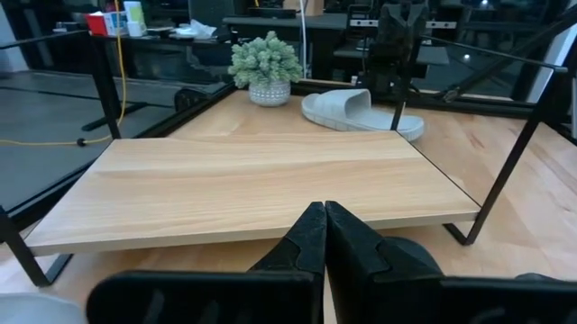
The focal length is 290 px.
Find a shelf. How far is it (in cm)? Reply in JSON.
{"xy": [252, 184], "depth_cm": 31.7}
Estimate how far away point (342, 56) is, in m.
0.964
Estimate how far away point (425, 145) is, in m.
0.515
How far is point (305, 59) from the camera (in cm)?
103.6
